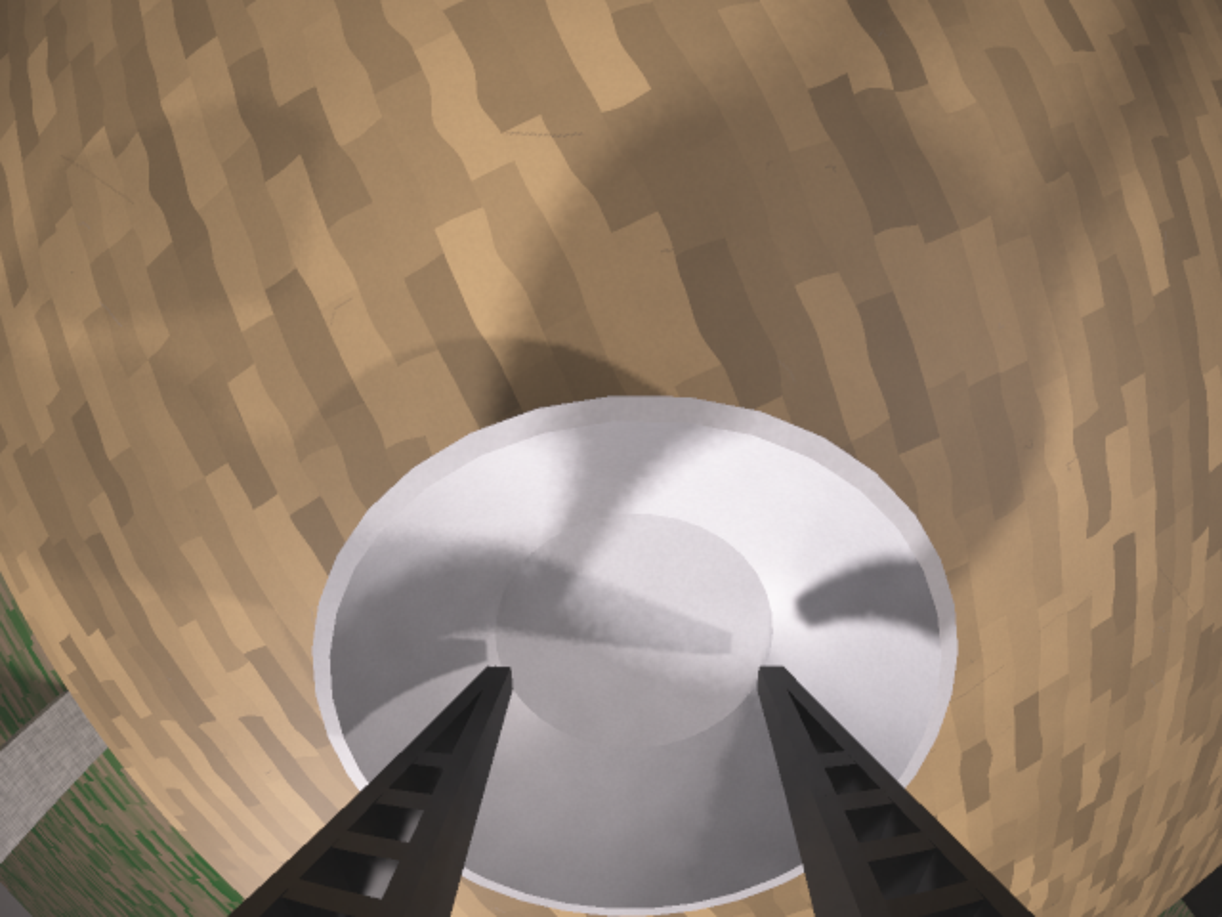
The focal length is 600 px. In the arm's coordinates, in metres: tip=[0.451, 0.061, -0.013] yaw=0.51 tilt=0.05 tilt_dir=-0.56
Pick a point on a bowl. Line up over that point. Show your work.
Bowl: pixel (636, 639)
Where the gripper would land: (633, 653)
Gap right in the picture: about 0.001 m
Gap up in the picture: about 0.003 m
Picture right, in the arm's axes = (cos(yaw), sin(yaw)) = (cos(0.51), sin(0.51)) = (0.873, 0.488)
Picture up, in the arm's axes = (-sin(yaw), cos(yaw)) = (-0.488, 0.873)
Move = gap right * picture right + gap up * picture up = 0.001 * (0.873, 0.488) + 0.003 * (-0.488, 0.873) = (-0.001, 0.003) m
Goal = tip + move = (0.451, 0.061) + (-0.001, 0.003) = (0.450, 0.064) m
Length of the move = sqrt((-0.001)^2 + 0.003^2) = 0.003 m
Lined up before the move (within 0.02 m)? 0.003 < 0.02, so yes
